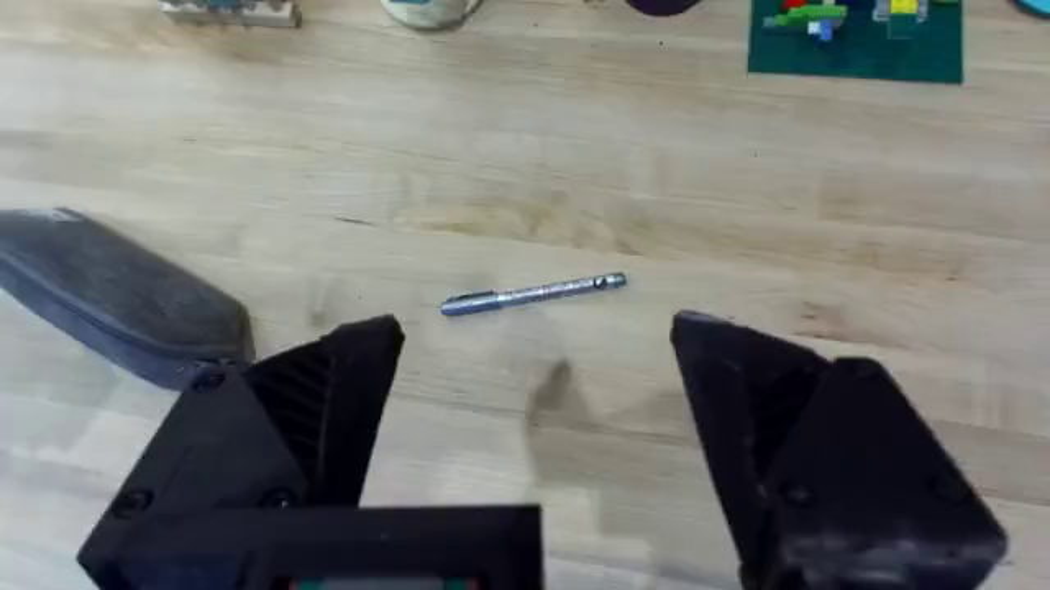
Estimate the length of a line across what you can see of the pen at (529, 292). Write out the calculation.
Actual size ≈ 14.3 cm
Endpoints: (439, 309), (625, 275)
Size in pixels = √((625 - 439)² + (309 - 275)²) = 189 px
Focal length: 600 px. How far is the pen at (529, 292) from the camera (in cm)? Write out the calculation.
Depth = focal length · actual size / size in pixels = 600 · 14.3 / 189 = 45.4 cm
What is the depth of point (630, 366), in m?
0.443
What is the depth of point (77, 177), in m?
0.533
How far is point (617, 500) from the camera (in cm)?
42.4
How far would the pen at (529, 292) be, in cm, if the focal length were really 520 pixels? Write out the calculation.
Depth = focal length · actual size / size in pixels = 520 · 14.3 / 189 = 39.3 cm
